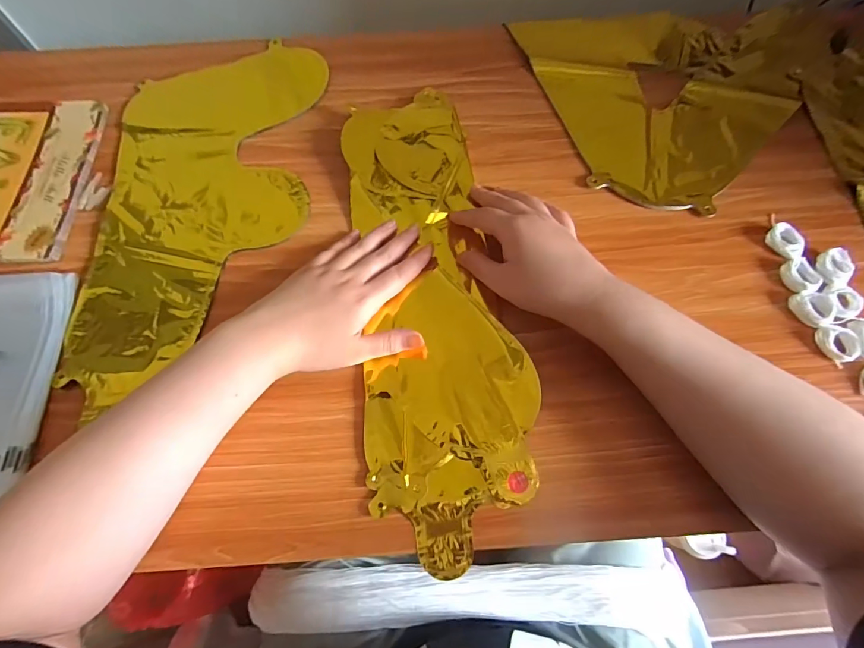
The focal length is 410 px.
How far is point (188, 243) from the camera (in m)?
0.40
